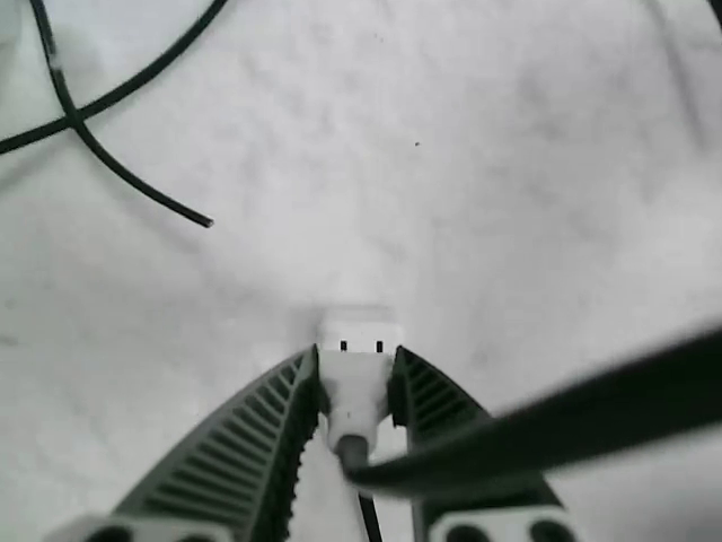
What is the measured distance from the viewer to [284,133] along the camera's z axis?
163 millimetres

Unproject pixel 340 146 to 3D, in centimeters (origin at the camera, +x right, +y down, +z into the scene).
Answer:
(-0.4, -3.9, 16.5)

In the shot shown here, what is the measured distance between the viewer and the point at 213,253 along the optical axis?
0.18m

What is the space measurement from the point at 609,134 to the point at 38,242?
0.19 meters

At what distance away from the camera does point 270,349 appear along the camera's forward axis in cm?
18.6

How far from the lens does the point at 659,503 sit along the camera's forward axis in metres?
0.20

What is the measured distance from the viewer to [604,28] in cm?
15.6

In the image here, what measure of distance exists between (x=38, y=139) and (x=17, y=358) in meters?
0.08

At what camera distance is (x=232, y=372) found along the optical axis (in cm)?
18.9

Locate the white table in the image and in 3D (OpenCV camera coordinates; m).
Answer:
(508, 169), at (0.051, -0.032, 0.167)

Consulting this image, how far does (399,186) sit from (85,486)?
171mm

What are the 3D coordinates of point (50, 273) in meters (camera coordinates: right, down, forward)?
(-0.104, 0.002, 0.177)

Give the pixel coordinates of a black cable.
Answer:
(542, 425)

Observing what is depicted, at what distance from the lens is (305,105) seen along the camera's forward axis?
16.0 centimetres

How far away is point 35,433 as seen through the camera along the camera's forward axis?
0.20 metres

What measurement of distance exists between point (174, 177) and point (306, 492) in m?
0.13

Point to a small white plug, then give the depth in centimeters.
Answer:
(358,388), 12.1 centimeters
